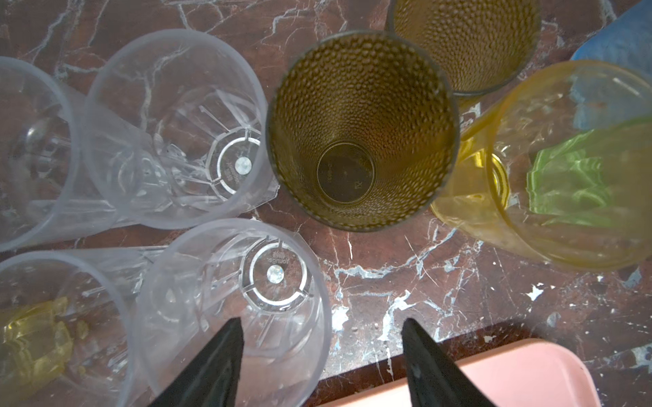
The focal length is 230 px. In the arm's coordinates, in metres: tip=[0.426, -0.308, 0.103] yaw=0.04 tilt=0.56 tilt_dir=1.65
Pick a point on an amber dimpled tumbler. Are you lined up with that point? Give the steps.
Amber dimpled tumbler: pixel (363, 122)
Where the gripper would land: (325, 281)
Error right in the image ≈ 0.027 m
Error up in the image ≈ 0.109 m
Image right, in the arm's axes = (cos(yaw), sin(yaw)) = (cos(0.04), sin(0.04)) = (0.999, 0.040)
Image up, in the arm's axes = (-sin(yaw), cos(yaw)) = (-0.040, 0.999)
Move = error right × image right + error up × image up = 0.027 × (0.999, 0.040) + 0.109 × (-0.040, 0.999) = (0.023, 0.110) m
Goal = tip + move = (0.426, -0.308) + (0.023, 0.110) = (0.449, -0.198) m
Distance to move = √(0.023² + 0.110²) = 0.112 m
Lined up (within 0.02 m)? 0.112 ≥ 0.02, so no
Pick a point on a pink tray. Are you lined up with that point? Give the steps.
Pink tray: pixel (533, 373)
Where the gripper would land: (325, 281)
Error right in the image ≈ 0.159 m
Error up in the image ≈ -0.062 m
Image right, in the arm's axes = (cos(yaw), sin(yaw)) = (cos(0.04), sin(0.04)) = (0.999, 0.040)
Image up, in the arm's axes = (-sin(yaw), cos(yaw)) = (-0.040, 0.999)
Move = error right × image right + error up × image up = 0.159 × (0.999, 0.040) + (-0.062) × (-0.040, 0.999) = (0.161, -0.056) m
Goal = tip + move = (0.426, -0.308) + (0.161, -0.056) = (0.587, -0.364) m
Distance to move = √(0.161² + (-0.056)²) = 0.170 m
Lined up (within 0.02 m)? 0.170 ≥ 0.02, so no
